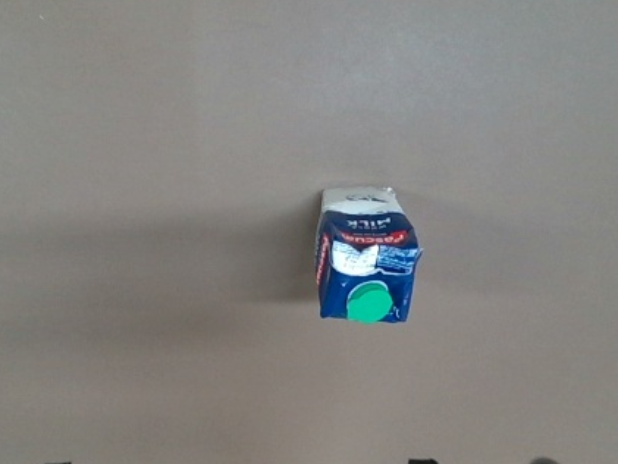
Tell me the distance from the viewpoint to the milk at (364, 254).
41.0 centimeters
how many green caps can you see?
there is one green cap.
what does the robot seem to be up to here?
it looks like it's getting ready to pick up the carton from the plain surface.
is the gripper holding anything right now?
no, nothing that can be seen
